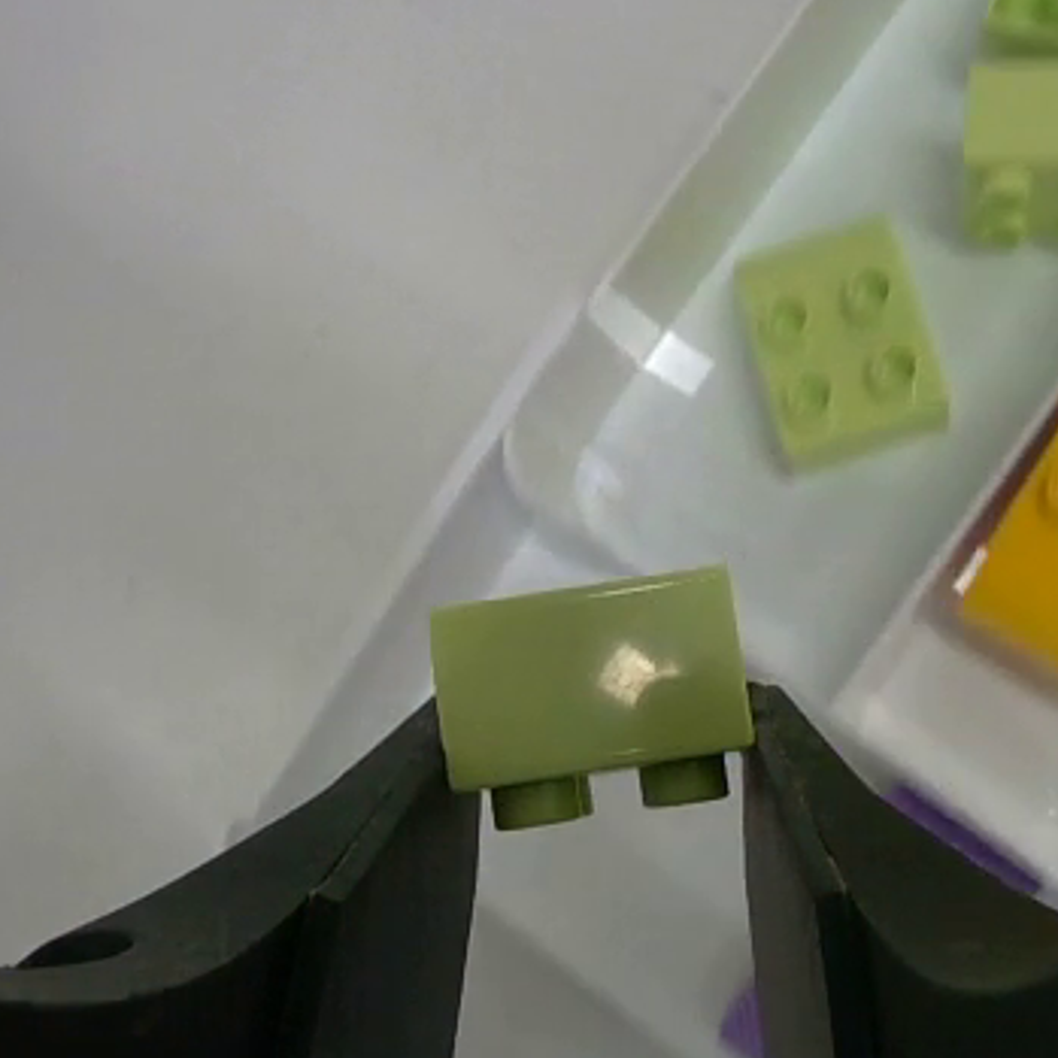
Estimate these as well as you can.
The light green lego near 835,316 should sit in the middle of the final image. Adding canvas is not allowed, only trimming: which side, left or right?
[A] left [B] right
[A] left
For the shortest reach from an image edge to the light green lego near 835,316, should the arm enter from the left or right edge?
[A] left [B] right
[B] right
